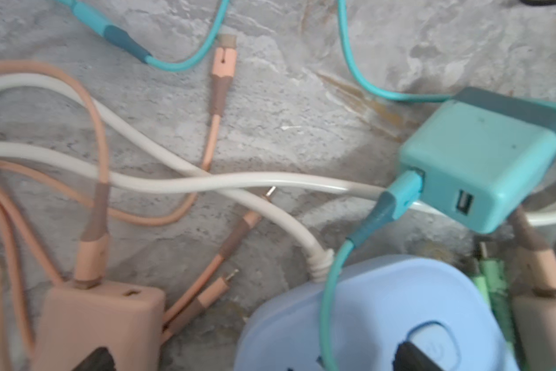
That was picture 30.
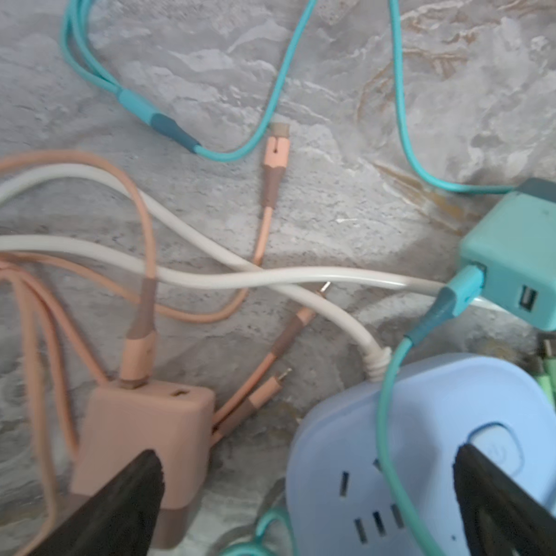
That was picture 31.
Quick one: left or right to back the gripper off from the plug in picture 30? left
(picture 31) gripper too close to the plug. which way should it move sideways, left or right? left
